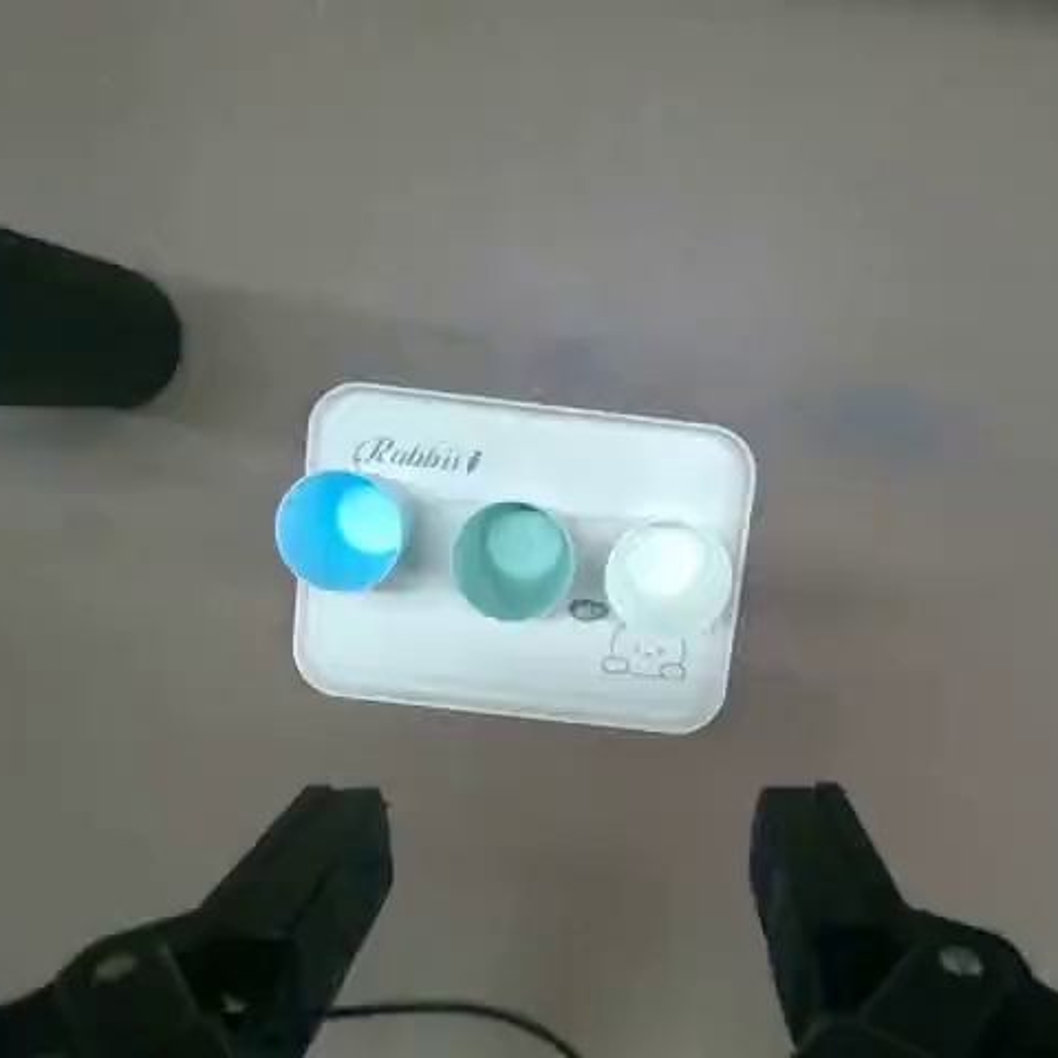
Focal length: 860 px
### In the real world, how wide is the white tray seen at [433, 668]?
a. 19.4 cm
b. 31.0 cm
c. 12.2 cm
b

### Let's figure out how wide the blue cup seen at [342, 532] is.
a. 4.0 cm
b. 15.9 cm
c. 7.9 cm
c

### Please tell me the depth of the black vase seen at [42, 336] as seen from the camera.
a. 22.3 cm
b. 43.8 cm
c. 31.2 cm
b

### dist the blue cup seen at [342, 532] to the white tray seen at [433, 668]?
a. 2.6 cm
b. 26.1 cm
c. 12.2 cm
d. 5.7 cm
c

